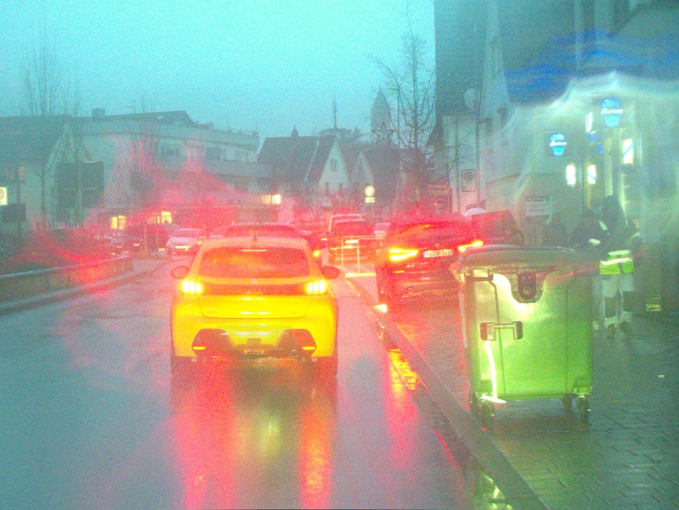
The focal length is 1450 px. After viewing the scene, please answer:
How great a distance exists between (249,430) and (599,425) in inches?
167

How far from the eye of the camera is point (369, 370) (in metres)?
14.2

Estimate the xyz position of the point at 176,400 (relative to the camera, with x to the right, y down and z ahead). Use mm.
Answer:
(-1545, 1368, 13747)

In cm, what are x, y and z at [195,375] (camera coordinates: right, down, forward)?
(-141, 117, 1415)

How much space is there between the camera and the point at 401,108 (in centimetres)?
3074

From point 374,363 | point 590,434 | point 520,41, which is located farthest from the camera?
point 520,41

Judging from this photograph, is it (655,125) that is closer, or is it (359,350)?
(359,350)

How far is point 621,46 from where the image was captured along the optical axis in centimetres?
2677

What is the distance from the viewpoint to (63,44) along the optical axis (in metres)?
38.5

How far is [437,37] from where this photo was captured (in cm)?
3107

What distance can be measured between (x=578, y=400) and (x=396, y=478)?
244 centimetres

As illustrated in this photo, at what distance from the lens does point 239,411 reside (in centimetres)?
1403

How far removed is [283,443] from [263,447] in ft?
0.66

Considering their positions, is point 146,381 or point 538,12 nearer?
point 146,381

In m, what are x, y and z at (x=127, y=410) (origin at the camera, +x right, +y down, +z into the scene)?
(-1.75, 1.27, 11.97)

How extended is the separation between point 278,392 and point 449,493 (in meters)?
5.63

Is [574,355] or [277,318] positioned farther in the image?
[277,318]

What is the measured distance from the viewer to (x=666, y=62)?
2321 cm

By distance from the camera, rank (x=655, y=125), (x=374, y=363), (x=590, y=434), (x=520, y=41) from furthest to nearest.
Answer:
(x=520, y=41)
(x=655, y=125)
(x=374, y=363)
(x=590, y=434)

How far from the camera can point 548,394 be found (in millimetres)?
10717

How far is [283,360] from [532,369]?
391cm

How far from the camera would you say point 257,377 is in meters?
14.0

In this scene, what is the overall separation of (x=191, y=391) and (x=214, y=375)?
287mm
